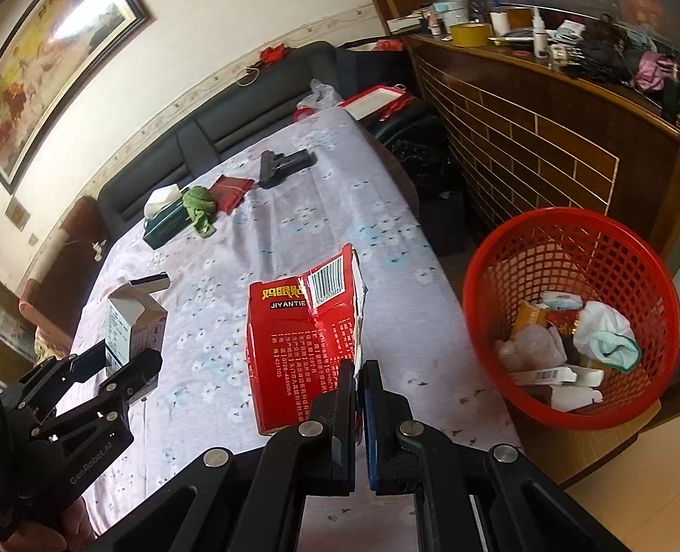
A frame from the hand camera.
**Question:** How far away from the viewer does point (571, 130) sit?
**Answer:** ~38.4 centimeters

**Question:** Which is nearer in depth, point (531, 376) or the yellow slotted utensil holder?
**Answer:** Yellow slotted utensil holder not visible

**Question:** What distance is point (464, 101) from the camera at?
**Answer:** ~69.8 centimeters

